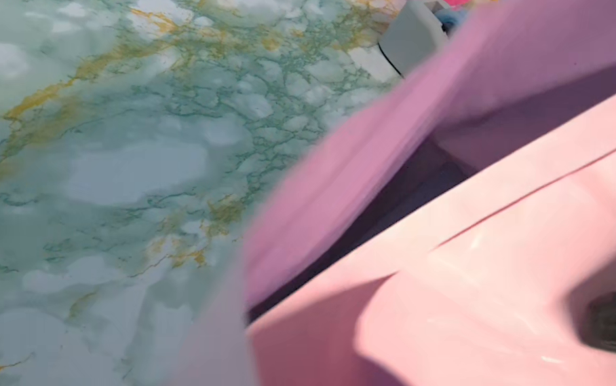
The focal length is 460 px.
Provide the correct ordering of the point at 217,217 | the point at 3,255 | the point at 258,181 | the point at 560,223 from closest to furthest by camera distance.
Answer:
the point at 560,223, the point at 3,255, the point at 217,217, the point at 258,181

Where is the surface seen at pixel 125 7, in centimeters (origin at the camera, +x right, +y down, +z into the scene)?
(-13.3, -12.6, 33.3)

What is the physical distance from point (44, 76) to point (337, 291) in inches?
9.93

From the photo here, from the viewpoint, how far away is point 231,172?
291mm

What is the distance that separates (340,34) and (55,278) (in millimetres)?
308

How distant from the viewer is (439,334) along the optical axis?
11.4 cm

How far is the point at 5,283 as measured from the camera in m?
0.20

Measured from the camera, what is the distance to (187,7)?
0.36 m

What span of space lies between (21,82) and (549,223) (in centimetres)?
28.1

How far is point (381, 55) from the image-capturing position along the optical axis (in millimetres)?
431

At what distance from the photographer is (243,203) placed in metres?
0.28

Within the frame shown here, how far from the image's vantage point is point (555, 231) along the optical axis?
0.402ft

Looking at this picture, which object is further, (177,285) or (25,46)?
(25,46)

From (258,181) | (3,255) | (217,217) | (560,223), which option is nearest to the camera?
(560,223)

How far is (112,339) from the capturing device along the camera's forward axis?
0.21 meters

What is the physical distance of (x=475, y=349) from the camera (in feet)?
0.39

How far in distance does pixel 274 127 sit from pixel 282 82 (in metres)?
0.05

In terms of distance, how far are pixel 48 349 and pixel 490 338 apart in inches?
7.20

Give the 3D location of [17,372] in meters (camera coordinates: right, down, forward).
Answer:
(-0.124, 0.072, 0.188)

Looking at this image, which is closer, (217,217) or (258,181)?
(217,217)

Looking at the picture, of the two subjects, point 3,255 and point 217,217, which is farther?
point 217,217

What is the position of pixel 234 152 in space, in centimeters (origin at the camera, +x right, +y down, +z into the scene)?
(-4.8, -2.5, 30.0)
